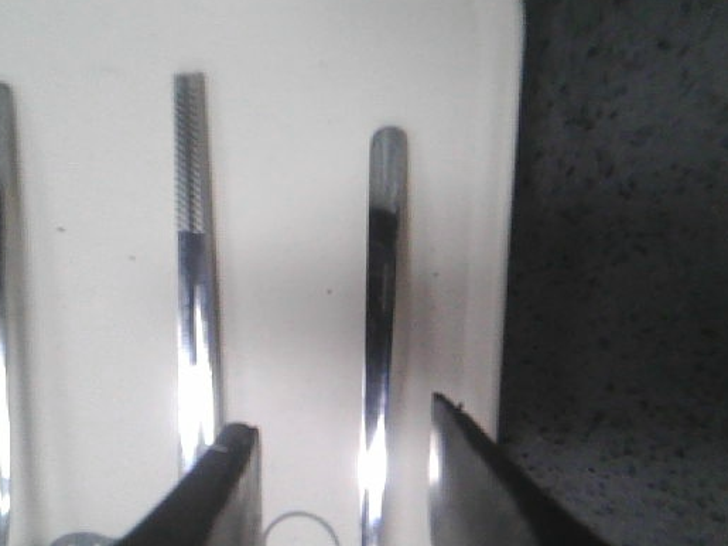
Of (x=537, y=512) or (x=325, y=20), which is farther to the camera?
(x=325, y=20)

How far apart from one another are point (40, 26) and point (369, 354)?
0.12 metres

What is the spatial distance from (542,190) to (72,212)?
127 millimetres

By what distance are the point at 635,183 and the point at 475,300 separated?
1.90 inches

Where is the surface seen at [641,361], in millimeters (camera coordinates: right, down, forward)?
(70, 22, 180)

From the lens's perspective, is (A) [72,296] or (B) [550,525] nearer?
(B) [550,525]

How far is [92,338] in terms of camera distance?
0.641ft

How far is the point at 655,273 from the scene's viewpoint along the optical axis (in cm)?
17.7

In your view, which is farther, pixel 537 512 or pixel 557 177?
pixel 557 177

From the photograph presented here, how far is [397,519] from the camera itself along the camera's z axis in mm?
190

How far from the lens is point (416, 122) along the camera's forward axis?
0.584ft

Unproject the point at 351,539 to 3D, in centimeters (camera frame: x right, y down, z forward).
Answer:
(-0.4, 7.4, 19.2)

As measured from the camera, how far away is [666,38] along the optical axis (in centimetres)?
17.1

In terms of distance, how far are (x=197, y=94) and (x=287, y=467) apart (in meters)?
0.10

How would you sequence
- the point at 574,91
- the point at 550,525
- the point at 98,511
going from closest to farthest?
the point at 550,525 < the point at 574,91 < the point at 98,511

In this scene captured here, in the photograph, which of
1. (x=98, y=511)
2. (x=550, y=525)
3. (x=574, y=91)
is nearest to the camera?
(x=550, y=525)

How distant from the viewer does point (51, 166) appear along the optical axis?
0.19 m

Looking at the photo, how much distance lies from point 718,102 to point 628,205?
0.03 metres

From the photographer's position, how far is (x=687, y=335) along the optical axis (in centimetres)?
17.8

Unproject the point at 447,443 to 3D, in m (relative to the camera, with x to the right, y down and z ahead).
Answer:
(0.012, 0.025, 0.101)

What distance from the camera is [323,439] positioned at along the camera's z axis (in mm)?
191

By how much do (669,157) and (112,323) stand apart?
0.15 meters

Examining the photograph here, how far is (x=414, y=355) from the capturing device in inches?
7.28
